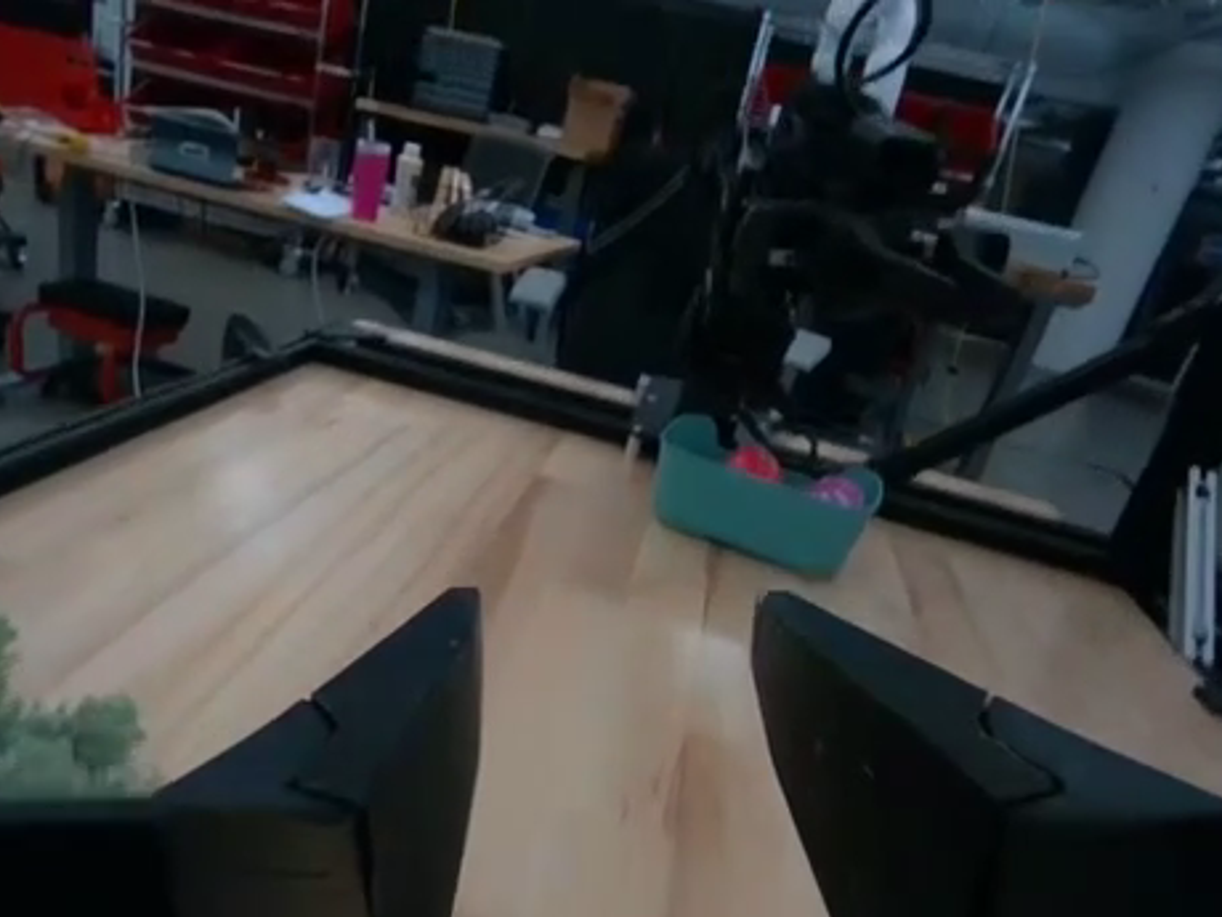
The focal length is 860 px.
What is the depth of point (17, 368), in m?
2.721
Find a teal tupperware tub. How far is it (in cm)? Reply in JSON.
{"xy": [761, 516], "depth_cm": 58.5}
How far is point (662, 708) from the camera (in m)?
0.419
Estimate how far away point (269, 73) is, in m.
4.764
